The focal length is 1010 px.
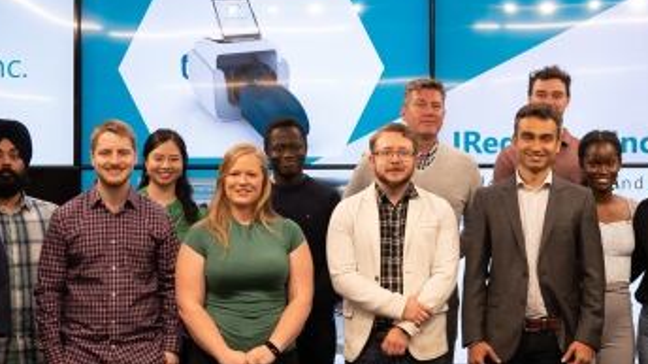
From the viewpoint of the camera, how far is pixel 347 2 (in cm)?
507

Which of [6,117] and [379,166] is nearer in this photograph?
[379,166]

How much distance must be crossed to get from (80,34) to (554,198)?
8.71ft

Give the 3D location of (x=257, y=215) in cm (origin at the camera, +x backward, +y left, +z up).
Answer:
(-369, 24, -13)

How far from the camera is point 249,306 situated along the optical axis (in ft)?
11.9

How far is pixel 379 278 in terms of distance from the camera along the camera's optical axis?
372 centimetres

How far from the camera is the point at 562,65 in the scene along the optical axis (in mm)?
4939

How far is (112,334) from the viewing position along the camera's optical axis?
3.69 metres

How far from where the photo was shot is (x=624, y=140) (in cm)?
488

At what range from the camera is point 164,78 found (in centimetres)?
512

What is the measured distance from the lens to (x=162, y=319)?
12.4 feet

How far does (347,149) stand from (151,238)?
4.93ft

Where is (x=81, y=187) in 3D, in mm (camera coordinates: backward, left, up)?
(-5146, 1197, -33)

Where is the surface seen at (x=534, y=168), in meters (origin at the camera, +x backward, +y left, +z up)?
(-3.72, -0.79, 0.05)

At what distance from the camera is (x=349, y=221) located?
3.76 m

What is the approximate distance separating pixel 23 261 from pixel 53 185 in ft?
3.60

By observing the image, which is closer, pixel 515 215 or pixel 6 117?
pixel 515 215

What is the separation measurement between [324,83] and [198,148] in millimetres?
705

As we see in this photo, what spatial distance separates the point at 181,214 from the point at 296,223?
49 cm

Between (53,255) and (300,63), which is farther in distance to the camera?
(300,63)

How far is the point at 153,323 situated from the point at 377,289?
835 millimetres
